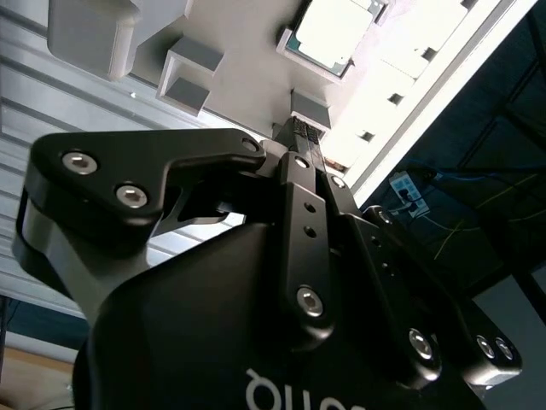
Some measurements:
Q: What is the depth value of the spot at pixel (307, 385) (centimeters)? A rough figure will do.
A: Approximately 6 cm.
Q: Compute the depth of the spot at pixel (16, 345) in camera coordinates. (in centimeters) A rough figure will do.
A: Around 89 cm.
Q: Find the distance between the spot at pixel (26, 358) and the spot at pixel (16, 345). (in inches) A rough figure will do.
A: roughly 2 in
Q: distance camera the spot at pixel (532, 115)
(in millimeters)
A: Estimated at 1119 mm.
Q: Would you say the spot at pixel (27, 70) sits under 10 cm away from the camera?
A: No.
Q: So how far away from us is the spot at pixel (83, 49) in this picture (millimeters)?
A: 128 mm from the camera.
